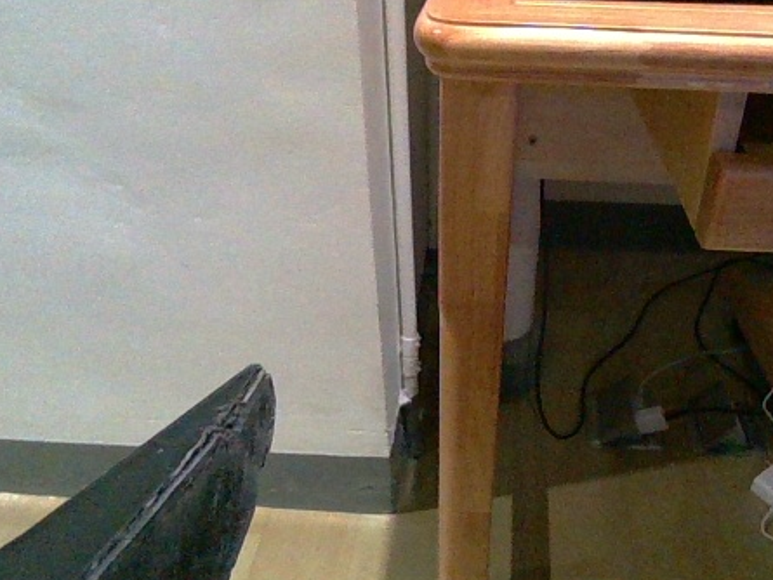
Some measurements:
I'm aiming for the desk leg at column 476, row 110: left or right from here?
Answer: left
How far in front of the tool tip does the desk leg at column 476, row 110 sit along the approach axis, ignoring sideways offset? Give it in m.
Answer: 0.25
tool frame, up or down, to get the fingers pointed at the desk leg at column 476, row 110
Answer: down
